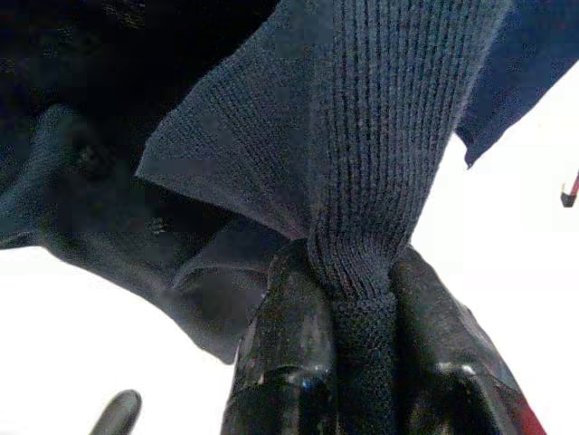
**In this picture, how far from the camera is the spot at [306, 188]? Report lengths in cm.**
7.7 centimetres

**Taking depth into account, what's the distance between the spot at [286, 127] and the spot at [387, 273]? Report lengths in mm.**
36 millimetres

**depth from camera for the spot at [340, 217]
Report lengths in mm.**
65 millimetres

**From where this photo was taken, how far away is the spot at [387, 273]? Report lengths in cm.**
6.8 centimetres

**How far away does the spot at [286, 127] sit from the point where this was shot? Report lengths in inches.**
3.0 inches

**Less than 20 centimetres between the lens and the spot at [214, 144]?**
yes

